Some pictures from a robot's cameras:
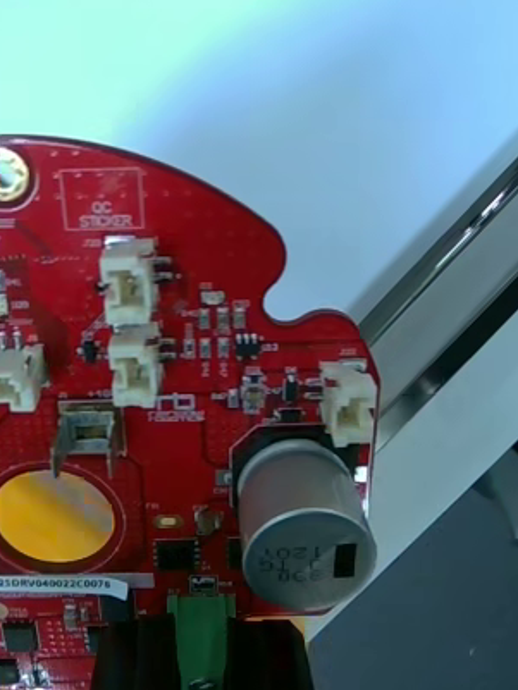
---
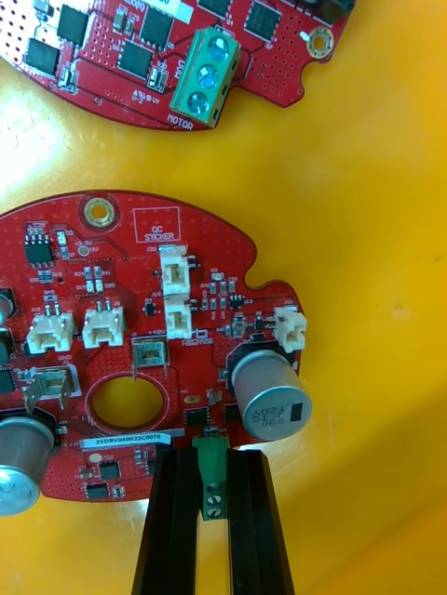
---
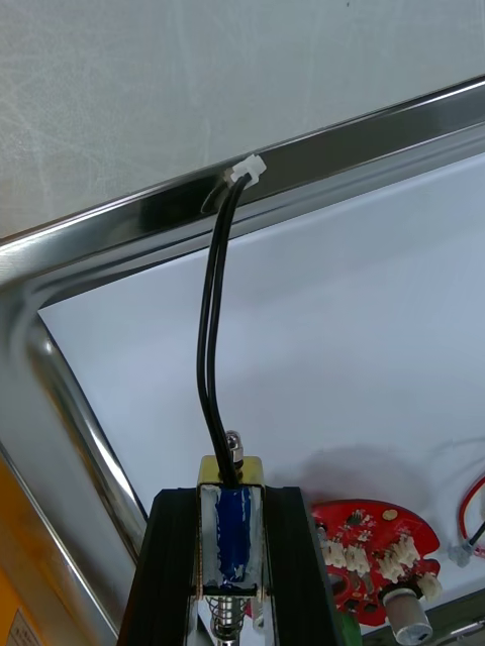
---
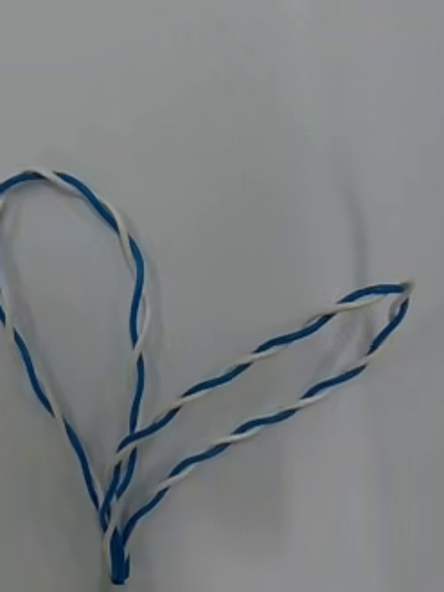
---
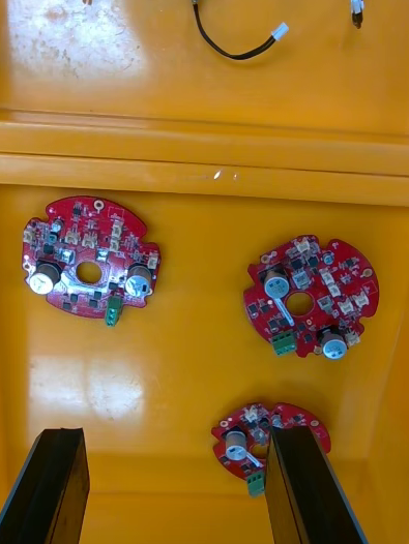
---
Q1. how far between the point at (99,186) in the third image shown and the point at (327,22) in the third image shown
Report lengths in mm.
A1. About 88 millimetres.

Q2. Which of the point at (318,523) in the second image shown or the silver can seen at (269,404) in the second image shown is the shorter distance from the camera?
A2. The silver can seen at (269,404) in the second image shown.

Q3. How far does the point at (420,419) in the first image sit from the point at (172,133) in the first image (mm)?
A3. About 151 millimetres.

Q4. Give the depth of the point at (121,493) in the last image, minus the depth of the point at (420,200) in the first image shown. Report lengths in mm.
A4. 107 millimetres.

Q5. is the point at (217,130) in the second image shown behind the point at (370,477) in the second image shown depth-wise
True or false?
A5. False.

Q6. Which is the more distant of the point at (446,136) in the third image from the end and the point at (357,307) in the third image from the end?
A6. The point at (357,307) in the third image from the end.

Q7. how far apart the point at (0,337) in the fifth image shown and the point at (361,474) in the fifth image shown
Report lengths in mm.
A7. About 319 millimetres.

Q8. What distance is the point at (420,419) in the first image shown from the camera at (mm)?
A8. About 282 millimetres.

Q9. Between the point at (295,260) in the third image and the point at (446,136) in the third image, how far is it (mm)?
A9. About 57 millimetres.

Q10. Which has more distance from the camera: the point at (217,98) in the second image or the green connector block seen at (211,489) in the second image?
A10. The green connector block seen at (211,489) in the second image.

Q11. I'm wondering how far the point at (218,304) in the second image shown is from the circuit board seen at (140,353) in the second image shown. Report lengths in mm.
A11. About 23 millimetres.

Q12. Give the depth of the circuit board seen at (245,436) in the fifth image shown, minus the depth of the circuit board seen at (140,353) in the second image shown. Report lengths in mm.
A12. 242 millimetres.

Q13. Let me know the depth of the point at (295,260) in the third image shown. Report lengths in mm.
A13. About 139 millimetres.

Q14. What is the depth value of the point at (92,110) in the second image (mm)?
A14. About 81 millimetres.

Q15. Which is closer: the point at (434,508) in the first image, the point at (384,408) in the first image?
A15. The point at (384,408) in the first image.

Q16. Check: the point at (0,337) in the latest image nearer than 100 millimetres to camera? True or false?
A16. False.

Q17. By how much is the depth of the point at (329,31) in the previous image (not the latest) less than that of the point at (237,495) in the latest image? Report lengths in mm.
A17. 251 millimetres.

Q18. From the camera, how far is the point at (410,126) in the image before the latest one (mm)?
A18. About 116 millimetres.

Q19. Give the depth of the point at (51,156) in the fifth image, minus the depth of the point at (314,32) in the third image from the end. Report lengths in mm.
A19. 70 millimetres.

